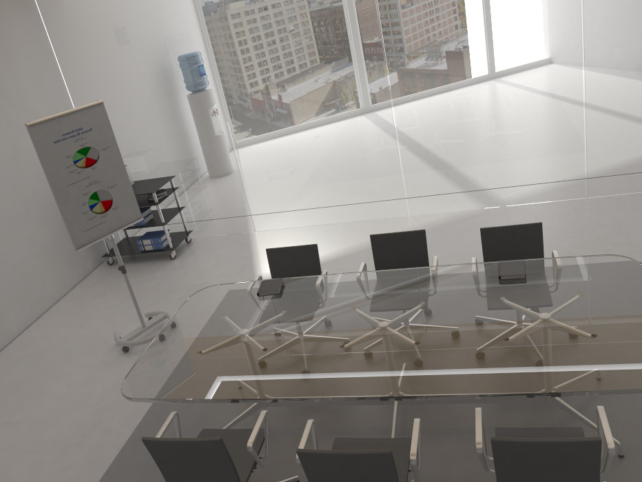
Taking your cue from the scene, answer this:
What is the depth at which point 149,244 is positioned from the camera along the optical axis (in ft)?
23.5

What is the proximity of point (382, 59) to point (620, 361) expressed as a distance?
4248mm

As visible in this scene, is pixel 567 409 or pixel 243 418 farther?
pixel 243 418

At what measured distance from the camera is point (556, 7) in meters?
5.76

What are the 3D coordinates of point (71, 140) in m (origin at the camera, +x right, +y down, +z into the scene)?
(-1.96, -0.79, 4.82)

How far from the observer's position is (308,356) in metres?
3.46

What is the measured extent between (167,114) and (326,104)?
6.16ft

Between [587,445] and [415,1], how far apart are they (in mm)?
4768

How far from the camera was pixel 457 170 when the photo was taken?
21.7ft

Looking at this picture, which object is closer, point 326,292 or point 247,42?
point 326,292

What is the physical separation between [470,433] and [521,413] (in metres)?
0.35

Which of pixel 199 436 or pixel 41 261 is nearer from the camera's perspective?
pixel 199 436

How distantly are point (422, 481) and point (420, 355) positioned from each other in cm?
74

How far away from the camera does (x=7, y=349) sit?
19.4 feet

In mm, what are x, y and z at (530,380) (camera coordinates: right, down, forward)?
(993, 664, 2896)

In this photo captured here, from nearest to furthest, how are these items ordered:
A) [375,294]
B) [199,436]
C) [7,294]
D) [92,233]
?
[199,436] < [375,294] < [92,233] < [7,294]

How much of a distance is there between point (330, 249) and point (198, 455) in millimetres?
3813

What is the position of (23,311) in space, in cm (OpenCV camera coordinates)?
(-305, 72, 622)

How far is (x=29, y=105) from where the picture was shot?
659cm

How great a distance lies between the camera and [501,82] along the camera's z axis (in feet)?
20.1

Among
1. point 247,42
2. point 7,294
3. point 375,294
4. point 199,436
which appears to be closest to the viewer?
point 199,436

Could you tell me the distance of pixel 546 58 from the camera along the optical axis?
5.96m

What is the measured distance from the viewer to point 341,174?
22.7 ft
